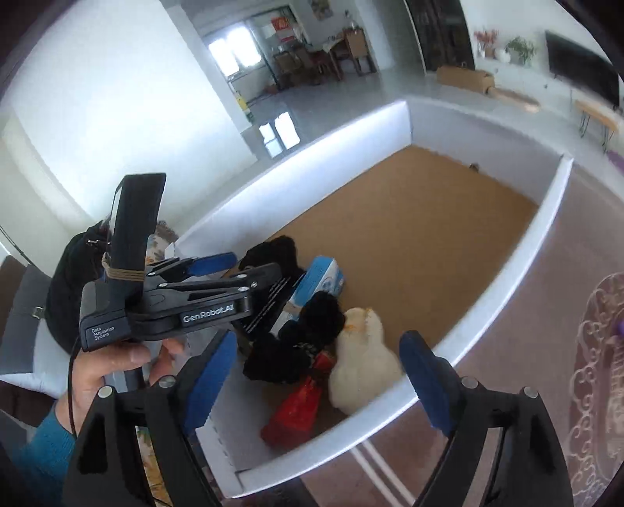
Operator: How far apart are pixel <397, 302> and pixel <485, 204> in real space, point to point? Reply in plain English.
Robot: About 0.188 meters.
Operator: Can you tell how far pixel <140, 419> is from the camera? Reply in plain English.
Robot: Close to 0.054 meters.
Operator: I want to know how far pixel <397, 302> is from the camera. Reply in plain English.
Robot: Roughly 0.231 meters from the viewpoint.
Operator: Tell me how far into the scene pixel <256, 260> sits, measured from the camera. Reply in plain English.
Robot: The depth is 0.238 meters.
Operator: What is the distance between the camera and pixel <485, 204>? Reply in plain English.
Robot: Somewhere near 0.255 meters.
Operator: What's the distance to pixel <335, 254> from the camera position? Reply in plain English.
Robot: Close to 0.294 meters.
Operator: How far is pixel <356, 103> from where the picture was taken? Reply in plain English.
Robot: 2.043 meters.
